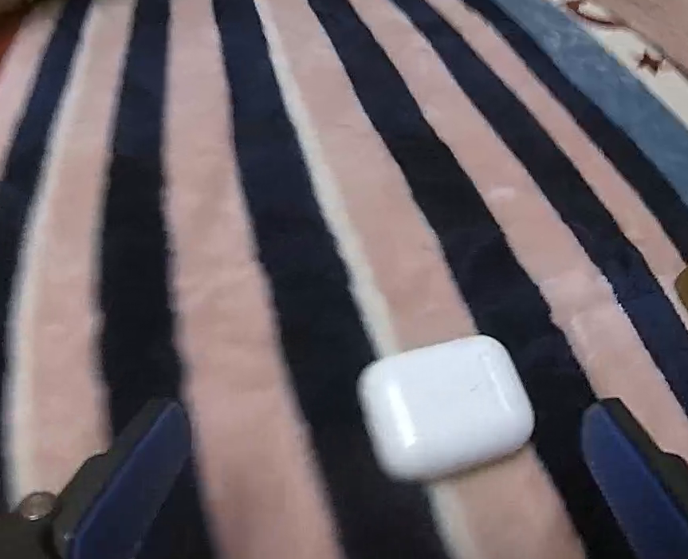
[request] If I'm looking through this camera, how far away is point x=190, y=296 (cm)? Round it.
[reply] Close to 18 centimetres.
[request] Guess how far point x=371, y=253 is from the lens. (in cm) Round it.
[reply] It's roughly 20 centimetres from the lens.
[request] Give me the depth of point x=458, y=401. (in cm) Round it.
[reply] Somewhere near 15 centimetres.
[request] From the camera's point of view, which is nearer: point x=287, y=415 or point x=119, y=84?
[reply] Point x=287, y=415 is closer to the camera.
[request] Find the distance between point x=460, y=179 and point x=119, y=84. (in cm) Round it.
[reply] Roughly 21 centimetres.
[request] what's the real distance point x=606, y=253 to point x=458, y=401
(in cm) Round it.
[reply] Just about 11 centimetres.
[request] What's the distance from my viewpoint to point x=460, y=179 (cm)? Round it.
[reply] Roughly 22 centimetres from the viewpoint.
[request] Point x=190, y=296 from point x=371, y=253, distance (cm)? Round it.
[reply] I'd say 7 centimetres.
